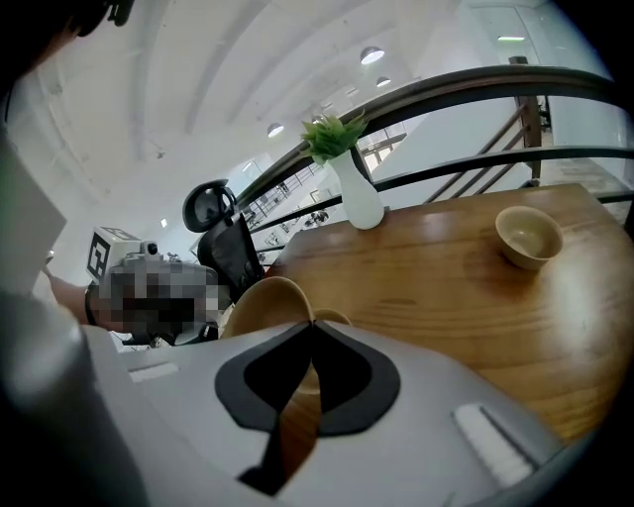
Work out how much farther the point at (253, 218) lies from the camera than the point at (200, 134) does. Measure in m.
Answer:
2.07 metres
Find the distance between the point at (357, 205) and the camera. Measure in m.
Answer:
0.36 metres
So how far away from us is the point at (201, 159) in this picture (m)?
Answer:
3.63 metres
Estimate the distance that separates the point at (253, 218) and the point at (278, 197). Measure in m.
Answer:
1.62 metres
How far off is the point at (245, 284) from whoever took this picture (m)?
Answer:
0.73 metres
Tell me which of the point at (278, 197) and the point at (395, 278) sits nearer to the lens.
Answer:
the point at (395, 278)
